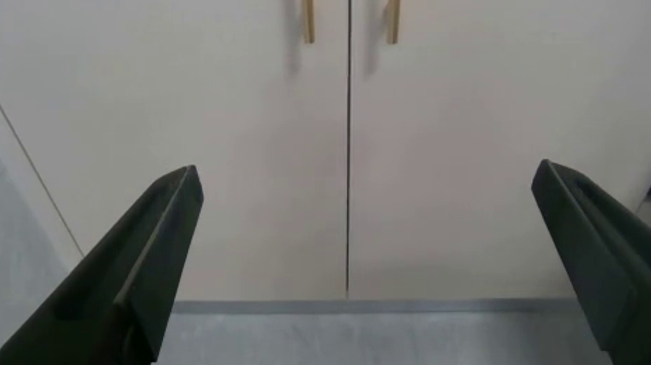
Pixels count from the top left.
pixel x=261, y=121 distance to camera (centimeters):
50.6
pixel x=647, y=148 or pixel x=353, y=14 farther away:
pixel x=647, y=148
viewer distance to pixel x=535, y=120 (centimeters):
50.0
